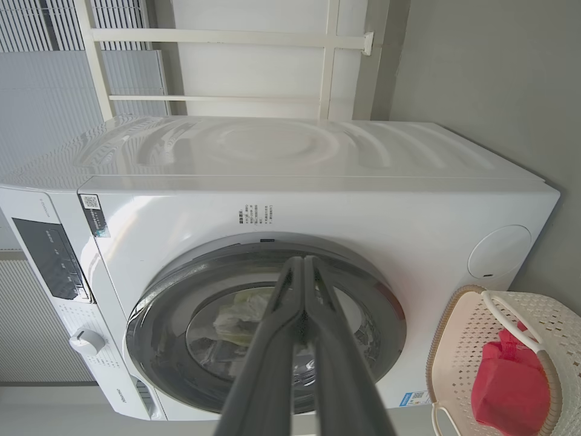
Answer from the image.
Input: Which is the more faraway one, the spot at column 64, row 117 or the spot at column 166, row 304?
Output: spot at column 64, row 117
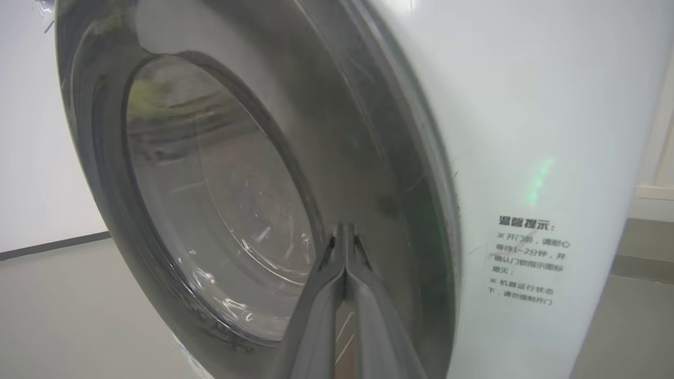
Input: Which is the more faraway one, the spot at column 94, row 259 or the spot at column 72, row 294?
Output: spot at column 94, row 259
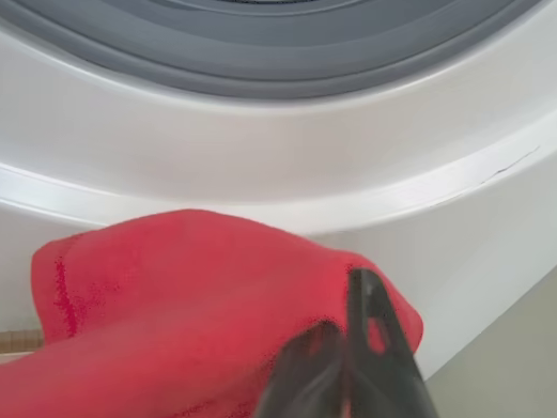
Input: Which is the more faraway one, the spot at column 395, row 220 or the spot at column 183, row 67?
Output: spot at column 395, row 220
